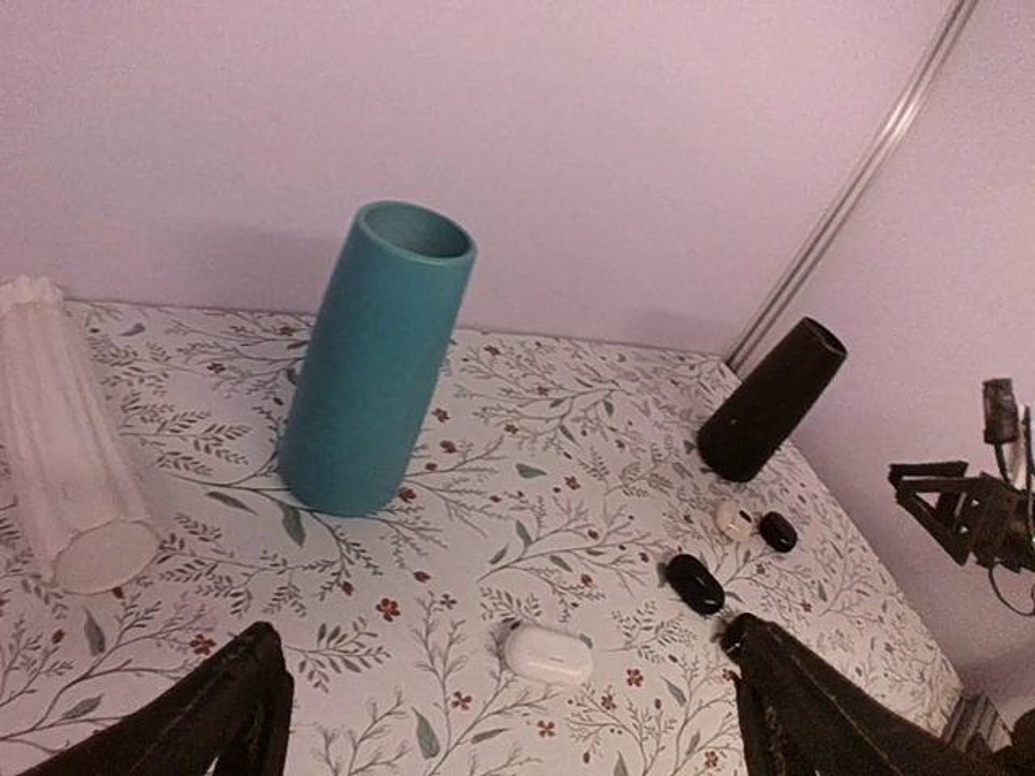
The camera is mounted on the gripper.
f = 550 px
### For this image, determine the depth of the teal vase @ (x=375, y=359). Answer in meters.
0.300 m

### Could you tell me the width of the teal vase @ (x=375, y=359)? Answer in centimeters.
8.1 cm

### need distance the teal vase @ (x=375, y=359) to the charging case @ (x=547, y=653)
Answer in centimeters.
22.7 cm

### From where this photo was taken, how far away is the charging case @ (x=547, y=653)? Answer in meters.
0.346 m

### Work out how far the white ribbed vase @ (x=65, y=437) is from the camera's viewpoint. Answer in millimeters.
240 mm

